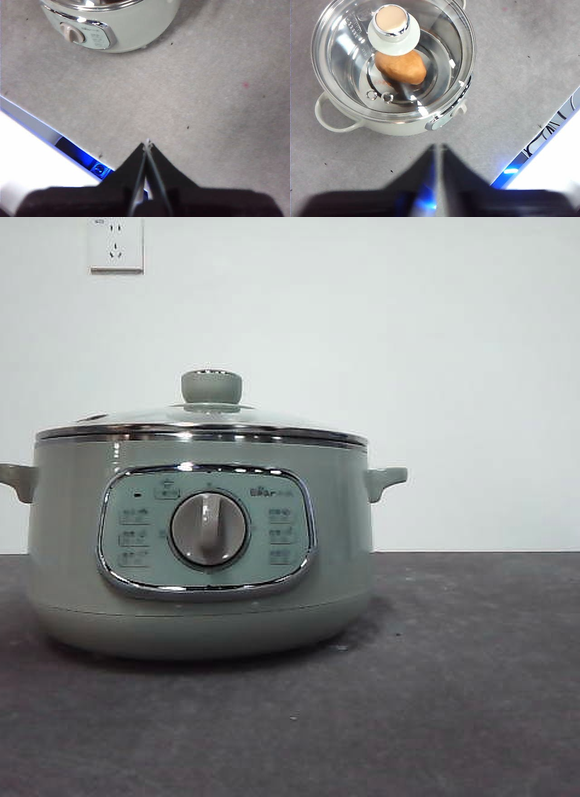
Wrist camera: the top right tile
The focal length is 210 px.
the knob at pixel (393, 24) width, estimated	2.5 inches
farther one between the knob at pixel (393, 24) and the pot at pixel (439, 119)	the pot
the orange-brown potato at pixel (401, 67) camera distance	13.5 inches
